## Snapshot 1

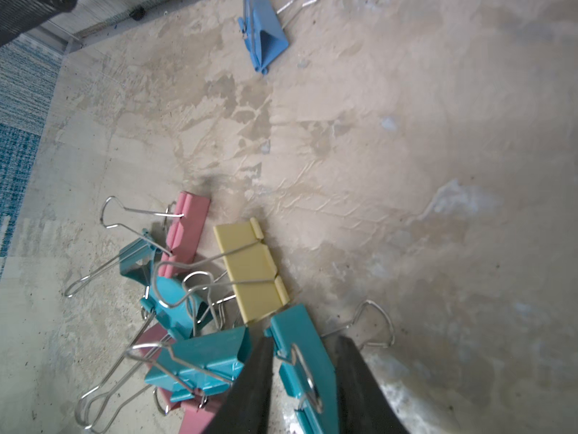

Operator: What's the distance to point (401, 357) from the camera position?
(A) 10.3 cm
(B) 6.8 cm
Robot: A
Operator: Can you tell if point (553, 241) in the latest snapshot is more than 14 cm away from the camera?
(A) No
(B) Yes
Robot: A
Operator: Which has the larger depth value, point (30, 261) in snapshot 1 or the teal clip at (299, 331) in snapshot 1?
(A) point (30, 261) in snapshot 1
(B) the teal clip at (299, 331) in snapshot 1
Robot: A
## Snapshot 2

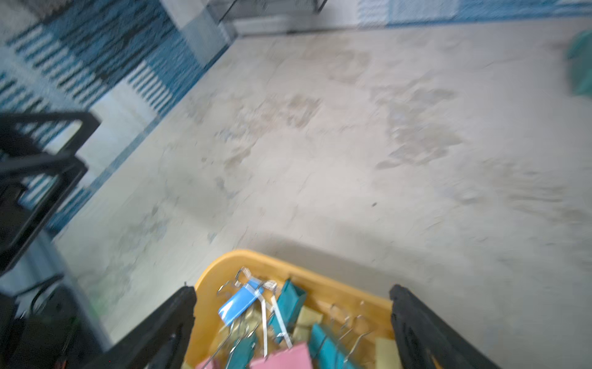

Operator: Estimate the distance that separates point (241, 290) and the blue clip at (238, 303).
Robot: 1.3 cm.
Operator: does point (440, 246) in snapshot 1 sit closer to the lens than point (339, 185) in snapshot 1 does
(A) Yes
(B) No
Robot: A
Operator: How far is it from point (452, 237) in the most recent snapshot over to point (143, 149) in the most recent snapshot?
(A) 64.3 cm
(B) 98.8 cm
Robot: A
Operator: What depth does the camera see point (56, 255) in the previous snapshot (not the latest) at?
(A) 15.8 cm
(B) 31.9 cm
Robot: B
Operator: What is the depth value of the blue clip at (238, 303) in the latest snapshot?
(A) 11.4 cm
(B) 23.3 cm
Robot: B
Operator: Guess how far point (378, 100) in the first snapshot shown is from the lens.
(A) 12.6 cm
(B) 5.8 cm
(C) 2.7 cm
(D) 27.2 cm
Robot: A
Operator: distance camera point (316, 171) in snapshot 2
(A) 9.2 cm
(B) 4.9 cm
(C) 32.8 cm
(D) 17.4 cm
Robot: C
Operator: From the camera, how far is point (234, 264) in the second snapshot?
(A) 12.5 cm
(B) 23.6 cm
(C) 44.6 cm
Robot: B
